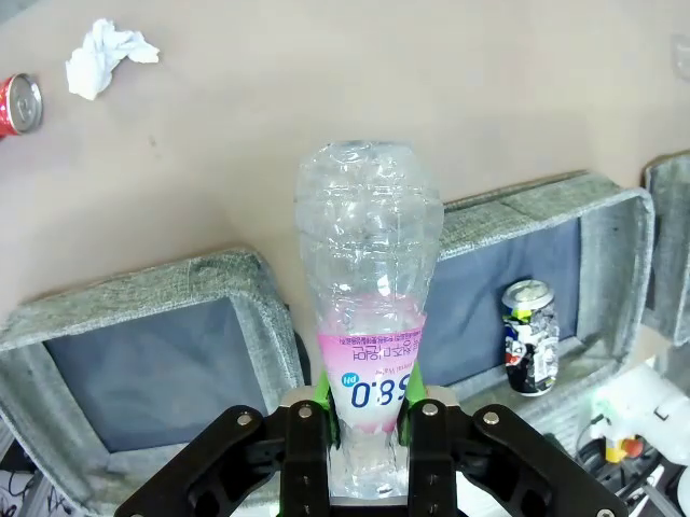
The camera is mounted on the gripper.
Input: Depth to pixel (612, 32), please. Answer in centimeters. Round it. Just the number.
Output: 24
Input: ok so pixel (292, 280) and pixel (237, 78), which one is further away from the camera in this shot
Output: pixel (292, 280)
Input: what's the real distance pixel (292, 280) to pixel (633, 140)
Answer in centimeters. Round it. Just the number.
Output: 33
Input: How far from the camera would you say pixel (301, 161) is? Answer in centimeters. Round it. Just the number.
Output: 28
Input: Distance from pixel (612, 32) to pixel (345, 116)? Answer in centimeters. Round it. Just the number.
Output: 26
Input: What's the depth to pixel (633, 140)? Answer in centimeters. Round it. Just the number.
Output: 28
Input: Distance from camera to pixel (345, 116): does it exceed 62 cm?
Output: no
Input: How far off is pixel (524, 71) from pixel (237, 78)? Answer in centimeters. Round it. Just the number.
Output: 22
